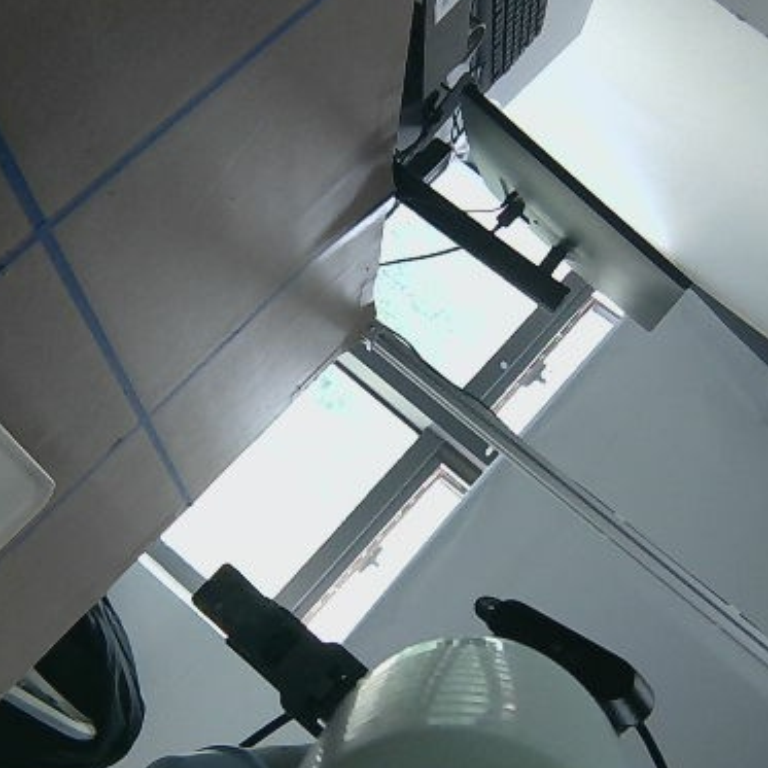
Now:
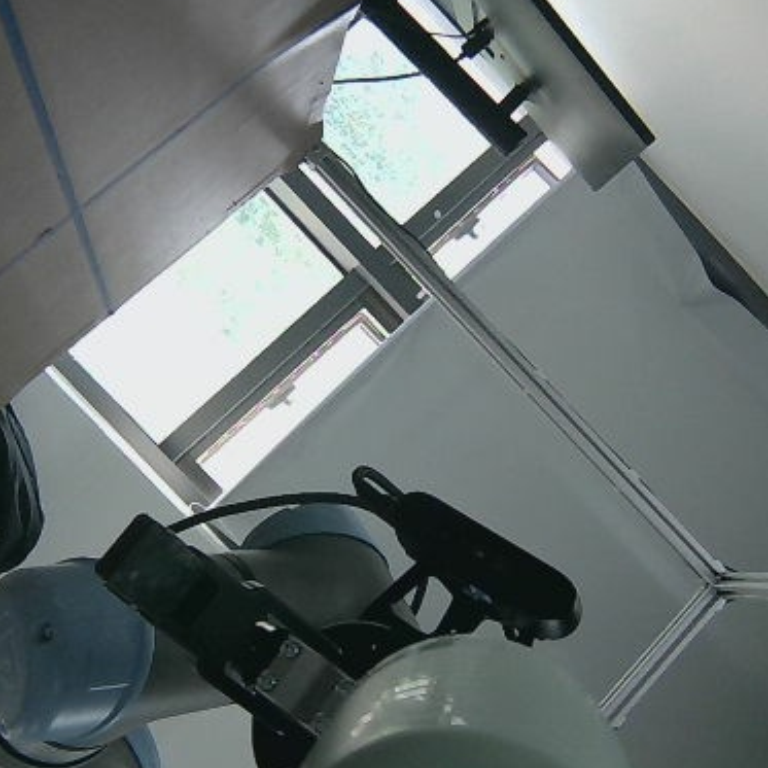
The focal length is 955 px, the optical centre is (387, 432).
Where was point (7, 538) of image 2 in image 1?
[109, 731]
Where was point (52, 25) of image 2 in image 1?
[104, 264]
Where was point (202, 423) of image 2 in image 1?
[295, 592]
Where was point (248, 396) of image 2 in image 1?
[337, 561]
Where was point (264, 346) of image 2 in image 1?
[348, 512]
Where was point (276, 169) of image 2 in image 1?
[336, 351]
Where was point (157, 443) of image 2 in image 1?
hidden
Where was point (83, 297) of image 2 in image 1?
[160, 494]
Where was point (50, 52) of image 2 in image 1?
[104, 287]
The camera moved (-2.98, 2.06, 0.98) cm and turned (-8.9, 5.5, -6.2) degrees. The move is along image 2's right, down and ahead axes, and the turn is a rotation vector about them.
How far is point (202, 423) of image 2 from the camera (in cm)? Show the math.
Match in image 1: (295, 592)
Lens distortion: small
Without the rotation = (295, 592) rotated by (8.9, -5.5, 6.2) degrees = (194, 428)
Parallax in x = 194 − 202 = -8 px, too small to triangulate
Estimated depth ≈ 267.7 cm
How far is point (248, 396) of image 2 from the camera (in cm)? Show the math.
Match in image 1: (337, 561)
Lens distortion: small
Without the rotation = (337, 561) rotated by (8.9, -5.5, 6.2) degrees = (239, 401)
Parallax in x = 239 − 248 = -9 px, too small to triangulate
Estimated depth ≈ 269.4 cm
